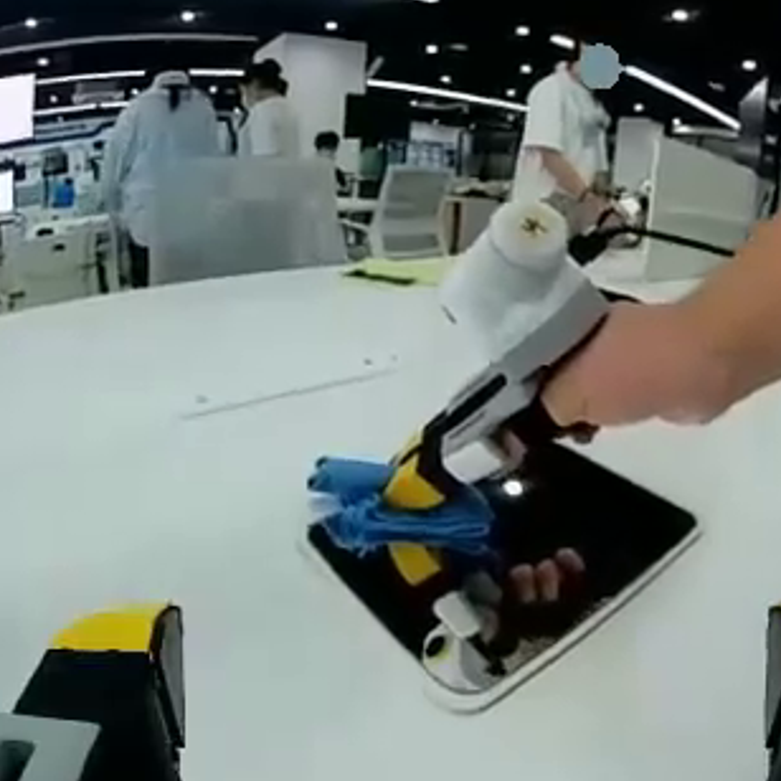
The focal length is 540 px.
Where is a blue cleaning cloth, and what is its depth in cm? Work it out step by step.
Location: (363, 523)
Endpoints: (336, 504), (491, 526)
Size in the image = sqrt((491 - 336)^2 + (526 - 504)^2) = 157 px
Real size: about 10.2 cm
Distance = focal length * real size / size in the image = 540 * 10.2 / 157 = 35.1 cm
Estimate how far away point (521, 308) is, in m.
0.254
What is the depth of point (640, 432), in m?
0.499
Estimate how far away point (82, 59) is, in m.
4.221
